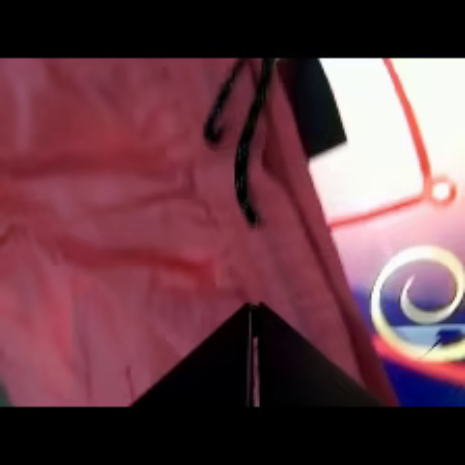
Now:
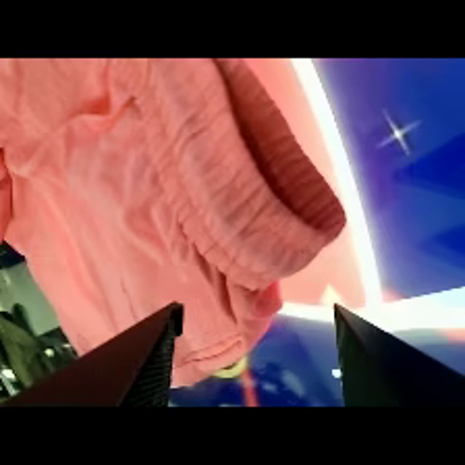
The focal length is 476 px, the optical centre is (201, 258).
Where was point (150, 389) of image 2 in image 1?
on the gripper
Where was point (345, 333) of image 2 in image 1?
on the gripper
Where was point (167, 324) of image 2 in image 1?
on the gripper
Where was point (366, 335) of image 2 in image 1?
on the gripper
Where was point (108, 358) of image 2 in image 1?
on the gripper
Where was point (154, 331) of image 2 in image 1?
on the gripper
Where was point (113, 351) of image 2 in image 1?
on the gripper
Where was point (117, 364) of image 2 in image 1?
on the gripper
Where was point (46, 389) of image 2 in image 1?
on the gripper
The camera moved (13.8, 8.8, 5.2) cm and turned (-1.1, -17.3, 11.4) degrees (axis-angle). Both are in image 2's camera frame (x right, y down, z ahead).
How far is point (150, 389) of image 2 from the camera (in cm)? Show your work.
Match in image 1: it moves with the camera, so can't triangulate
Depth by eye ≈ 13.5 cm
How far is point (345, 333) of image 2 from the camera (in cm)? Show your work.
Match in image 1: it moves with the camera, so can't triangulate
Depth by eye ≈ 14.6 cm
